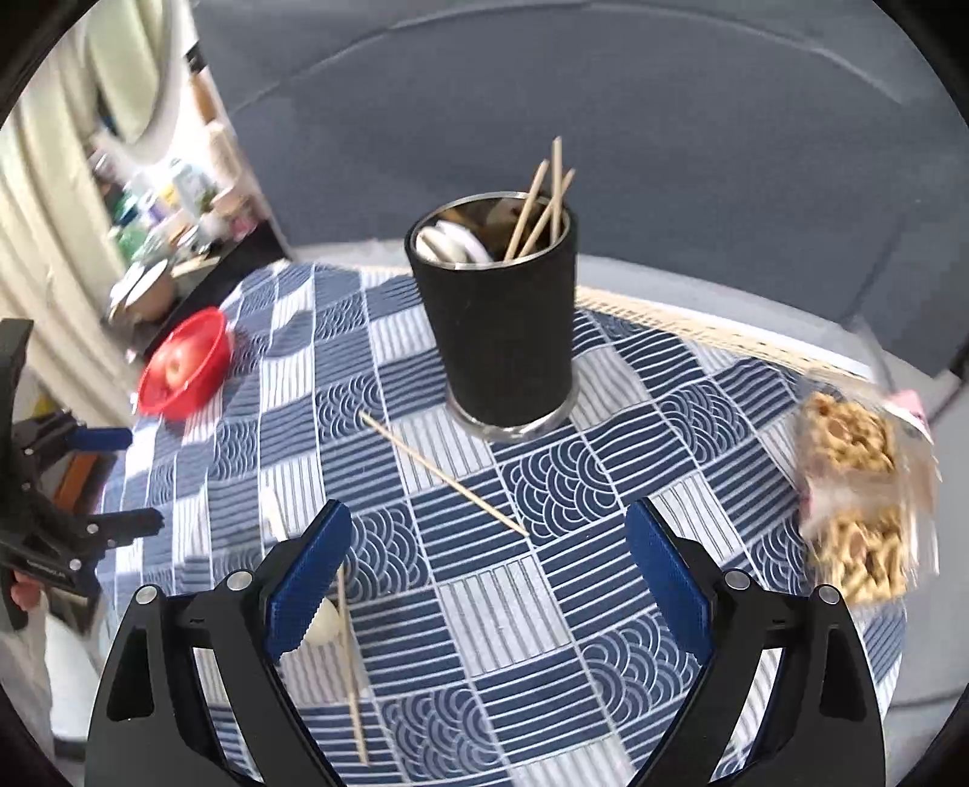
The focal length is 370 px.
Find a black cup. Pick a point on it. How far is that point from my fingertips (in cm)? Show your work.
Where the fingertips would meet: pixel (486, 504), depth ≈ 12.9 cm
Black cup: pixel (499, 318), depth ≈ 20.6 cm
Ahead = object depth − fingertip depth = 20.6 − 12.9 = 7.7 cm
Right of the fingertips ≈ 0.8 cm
Down from the fingertips ≈ -8.4 cm
Straight-line distance = √(ahead² + right² + down²) = √(7.7² + 0.8² + (-8.4)²) = 11.4 cm
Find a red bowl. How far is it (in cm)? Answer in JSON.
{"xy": [206, 326], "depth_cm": 41.8}
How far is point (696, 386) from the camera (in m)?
0.302
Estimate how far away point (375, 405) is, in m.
0.344
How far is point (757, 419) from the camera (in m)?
0.269
